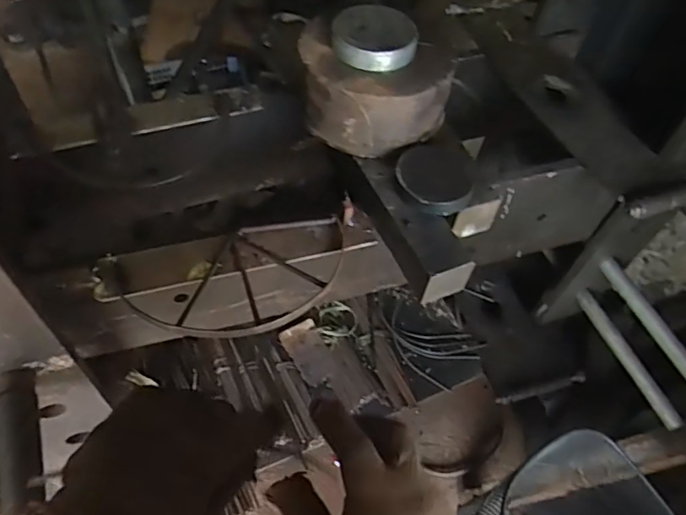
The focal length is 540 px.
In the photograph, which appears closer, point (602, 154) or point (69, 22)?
point (602, 154)

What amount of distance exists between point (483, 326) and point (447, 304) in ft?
0.340

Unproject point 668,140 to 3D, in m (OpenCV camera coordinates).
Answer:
(0.384, -0.138, 0.634)

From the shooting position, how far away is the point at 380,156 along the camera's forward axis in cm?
56.9

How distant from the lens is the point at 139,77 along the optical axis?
1.219 m

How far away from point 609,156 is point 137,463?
24.01 inches

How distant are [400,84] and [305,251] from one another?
0.189 metres

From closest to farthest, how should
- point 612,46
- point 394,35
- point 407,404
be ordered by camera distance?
point 394,35
point 612,46
point 407,404

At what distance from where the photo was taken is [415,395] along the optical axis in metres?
1.062

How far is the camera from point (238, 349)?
1.062 meters

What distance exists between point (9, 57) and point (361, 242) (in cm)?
208.4

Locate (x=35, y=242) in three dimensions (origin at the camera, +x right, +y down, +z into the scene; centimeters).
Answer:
(-42.9, -2.1, 74.7)

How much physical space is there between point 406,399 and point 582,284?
38.5cm

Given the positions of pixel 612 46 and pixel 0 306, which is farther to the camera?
pixel 612 46

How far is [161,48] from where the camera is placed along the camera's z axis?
1831mm

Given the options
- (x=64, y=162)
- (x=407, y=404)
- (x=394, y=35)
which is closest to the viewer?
(x=394, y=35)

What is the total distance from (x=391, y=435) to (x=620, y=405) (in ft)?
3.174

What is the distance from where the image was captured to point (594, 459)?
105.1 centimetres

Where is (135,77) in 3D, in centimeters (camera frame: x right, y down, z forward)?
(-46.9, -40.7, 121.2)

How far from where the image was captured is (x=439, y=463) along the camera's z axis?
1372 millimetres

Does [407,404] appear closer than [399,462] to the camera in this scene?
No

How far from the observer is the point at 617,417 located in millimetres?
1135

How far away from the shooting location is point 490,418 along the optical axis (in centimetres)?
137.3
